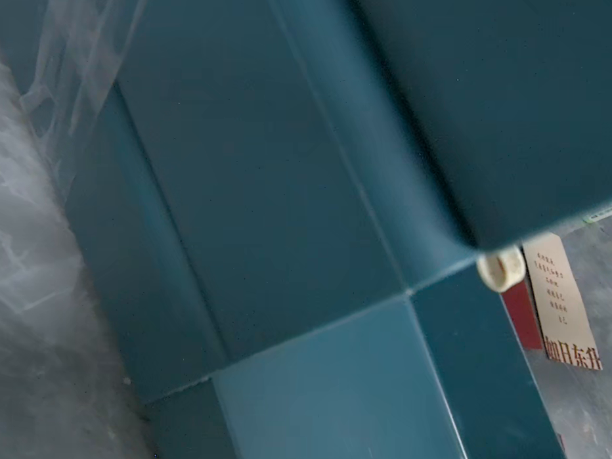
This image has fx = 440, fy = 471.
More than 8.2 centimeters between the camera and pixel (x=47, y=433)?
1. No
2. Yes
2
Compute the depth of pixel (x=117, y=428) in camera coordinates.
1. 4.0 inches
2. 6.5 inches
2
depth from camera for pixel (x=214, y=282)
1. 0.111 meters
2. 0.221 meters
1
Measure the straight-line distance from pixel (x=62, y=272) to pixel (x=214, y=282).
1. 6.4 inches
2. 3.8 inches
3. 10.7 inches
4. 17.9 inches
2
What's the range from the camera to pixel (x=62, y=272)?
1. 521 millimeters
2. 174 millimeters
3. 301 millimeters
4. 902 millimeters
2
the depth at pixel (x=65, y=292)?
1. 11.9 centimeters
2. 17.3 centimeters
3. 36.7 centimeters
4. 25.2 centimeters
2
